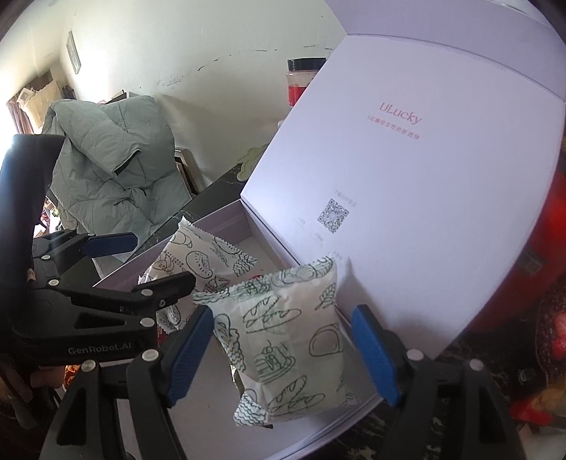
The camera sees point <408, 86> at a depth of 12.9 centimeters.
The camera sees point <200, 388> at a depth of 16.2 centimeters.
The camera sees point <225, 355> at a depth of 18.4 centimeters.
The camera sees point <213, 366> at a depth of 17.6 centimeters.
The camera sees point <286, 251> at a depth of 18.8 centimeters.
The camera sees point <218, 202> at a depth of 34.6 centimeters.
